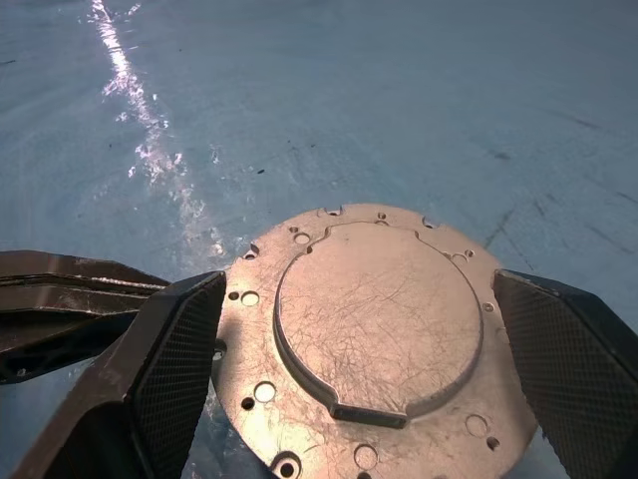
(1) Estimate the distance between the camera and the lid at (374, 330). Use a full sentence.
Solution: Looking through the camera, the lid at (374, 330) is about 9.5 centimetres away.
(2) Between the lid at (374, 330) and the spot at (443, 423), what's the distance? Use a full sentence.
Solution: Measured point to point, the lid at (374, 330) and the spot at (443, 423) are 2.5 centimetres apart.
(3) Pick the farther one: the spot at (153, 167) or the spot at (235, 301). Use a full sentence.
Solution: Of the spot at (153, 167) and the spot at (235, 301), the more remote from the camera is the spot at (153, 167).
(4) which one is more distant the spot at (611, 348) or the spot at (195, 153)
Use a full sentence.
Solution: Of the spot at (611, 348) and the spot at (195, 153), the camera is farther from the spot at (195, 153).
